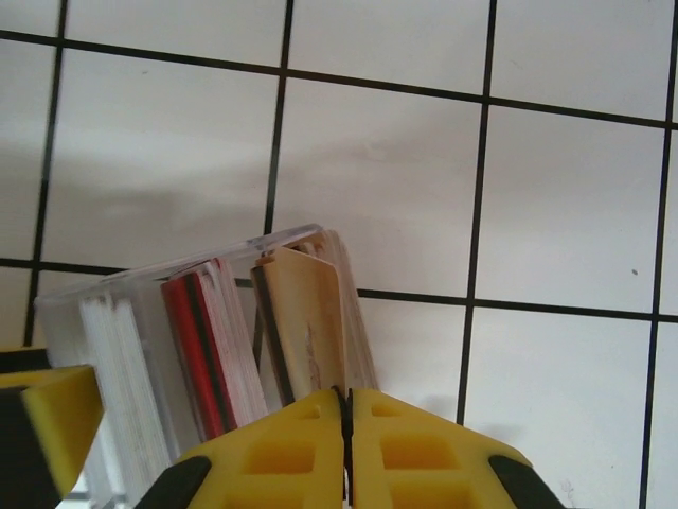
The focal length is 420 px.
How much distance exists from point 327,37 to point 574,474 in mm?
247

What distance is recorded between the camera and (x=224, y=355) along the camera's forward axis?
0.439 feet

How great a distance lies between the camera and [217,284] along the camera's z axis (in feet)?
0.434

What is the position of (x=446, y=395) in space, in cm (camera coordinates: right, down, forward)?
(5.2, 6.6, 20.2)

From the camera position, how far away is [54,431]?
119 mm

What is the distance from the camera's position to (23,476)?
11.3 cm

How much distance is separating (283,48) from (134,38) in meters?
0.068

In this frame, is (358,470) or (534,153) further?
(534,153)

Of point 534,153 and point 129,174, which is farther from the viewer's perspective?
point 534,153

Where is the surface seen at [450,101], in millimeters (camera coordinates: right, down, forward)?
(55, -77, 204)

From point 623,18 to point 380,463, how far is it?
26.0cm

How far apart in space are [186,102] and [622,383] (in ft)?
0.836

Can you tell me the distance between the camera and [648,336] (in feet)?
0.702

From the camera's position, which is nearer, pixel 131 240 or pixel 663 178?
pixel 131 240

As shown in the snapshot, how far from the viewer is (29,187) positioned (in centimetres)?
18.3

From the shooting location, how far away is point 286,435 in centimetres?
7.1

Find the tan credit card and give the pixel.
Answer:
(307, 323)

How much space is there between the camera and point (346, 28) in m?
0.199
